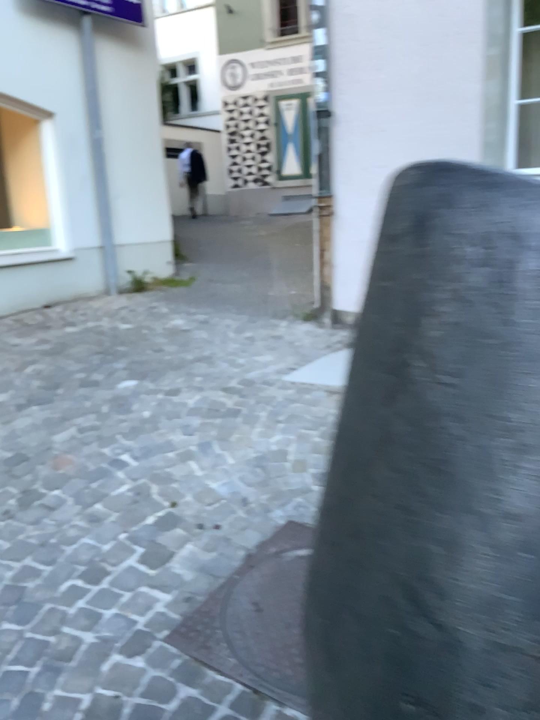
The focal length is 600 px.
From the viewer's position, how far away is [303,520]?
7.08 feet

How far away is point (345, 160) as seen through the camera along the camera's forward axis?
4.16m

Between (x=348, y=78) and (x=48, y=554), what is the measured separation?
343cm

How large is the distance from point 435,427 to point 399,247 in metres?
0.20

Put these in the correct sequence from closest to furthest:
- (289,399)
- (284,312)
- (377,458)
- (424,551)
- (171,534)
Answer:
(424,551) < (377,458) < (171,534) < (289,399) < (284,312)

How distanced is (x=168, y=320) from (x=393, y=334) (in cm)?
397

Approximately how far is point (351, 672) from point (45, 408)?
2.60 meters

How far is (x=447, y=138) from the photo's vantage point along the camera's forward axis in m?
3.75

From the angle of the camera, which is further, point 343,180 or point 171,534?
point 343,180

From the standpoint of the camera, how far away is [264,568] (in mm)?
1889

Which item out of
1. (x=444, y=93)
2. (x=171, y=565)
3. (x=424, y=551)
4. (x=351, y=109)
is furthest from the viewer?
(x=351, y=109)

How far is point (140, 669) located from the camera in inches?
59.6

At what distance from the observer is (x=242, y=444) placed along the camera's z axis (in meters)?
2.60

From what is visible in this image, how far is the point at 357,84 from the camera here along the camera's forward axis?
13.0 feet

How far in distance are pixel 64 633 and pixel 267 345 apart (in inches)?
94.5

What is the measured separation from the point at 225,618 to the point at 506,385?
53.2 inches

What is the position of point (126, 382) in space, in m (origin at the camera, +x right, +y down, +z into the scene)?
(-0.77, 0.16, 3.26)

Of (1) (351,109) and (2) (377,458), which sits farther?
(1) (351,109)

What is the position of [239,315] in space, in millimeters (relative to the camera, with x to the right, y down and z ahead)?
(-229, -286, 4656)

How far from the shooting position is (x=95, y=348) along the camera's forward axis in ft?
12.7

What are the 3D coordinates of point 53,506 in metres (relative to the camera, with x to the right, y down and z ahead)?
(-0.79, 0.56, 2.20)

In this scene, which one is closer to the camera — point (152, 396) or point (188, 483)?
point (188, 483)

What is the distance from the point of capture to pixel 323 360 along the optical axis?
3457 mm
